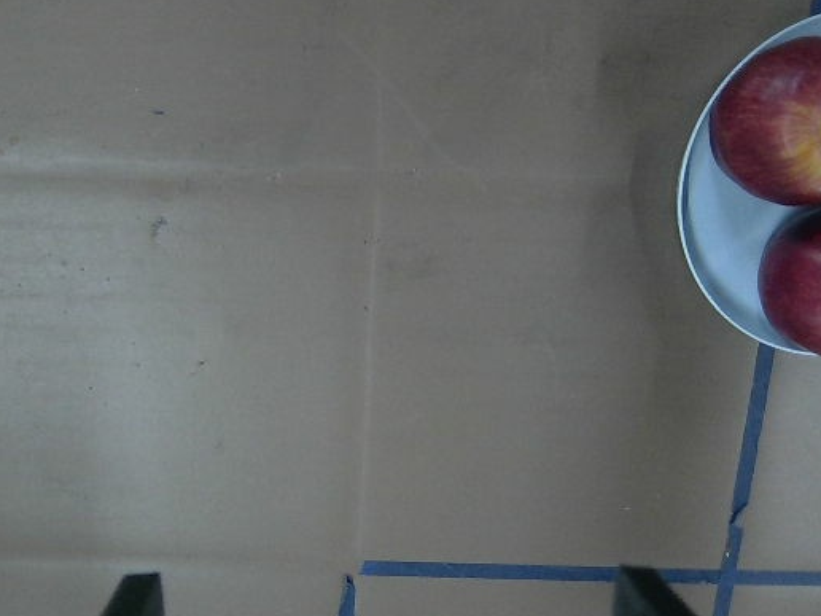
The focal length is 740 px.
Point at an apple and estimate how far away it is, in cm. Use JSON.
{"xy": [774, 113], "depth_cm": 33.6}
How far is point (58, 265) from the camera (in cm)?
41.8
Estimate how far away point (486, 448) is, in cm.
44.2
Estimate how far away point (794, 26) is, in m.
0.370
